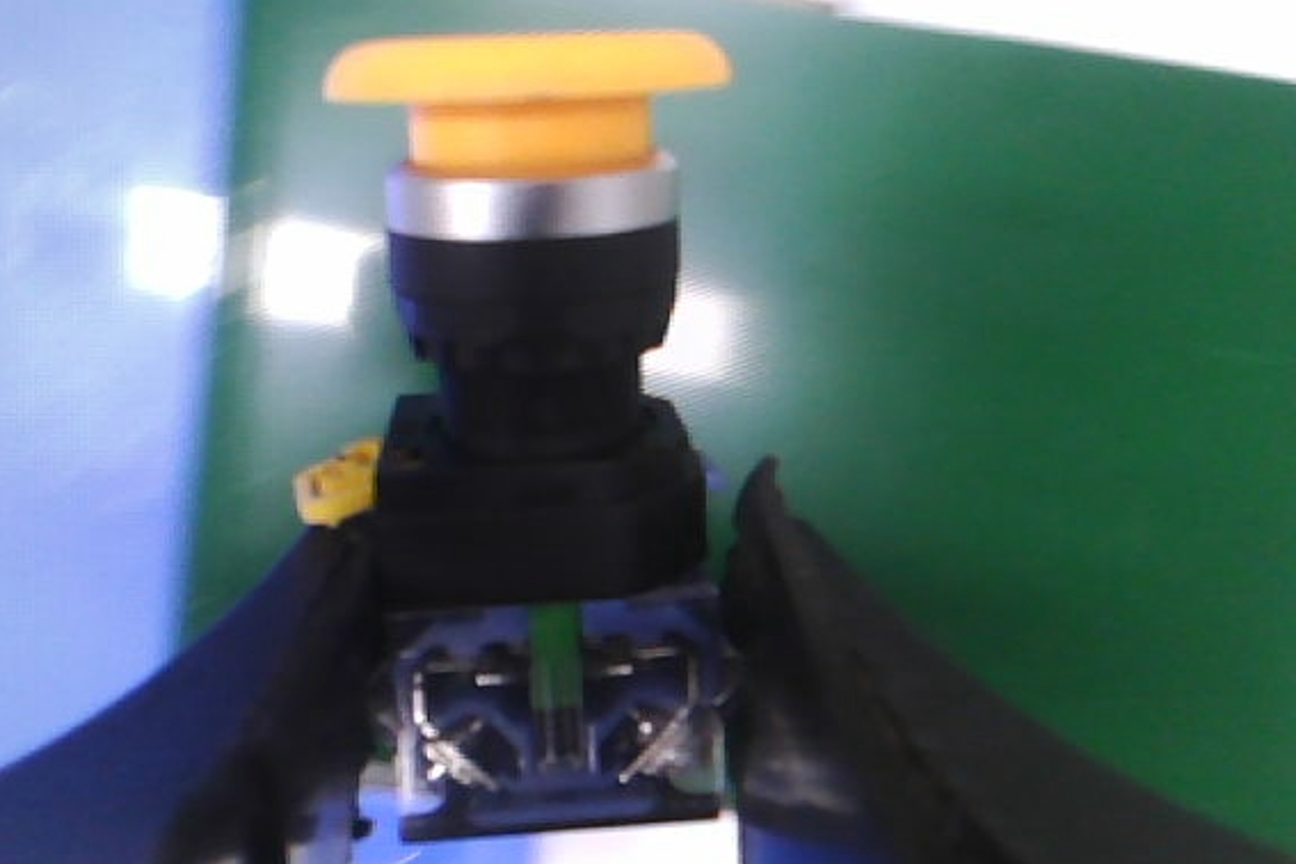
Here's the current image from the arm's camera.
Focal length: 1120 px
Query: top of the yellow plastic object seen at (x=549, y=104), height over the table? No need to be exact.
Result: 10 cm
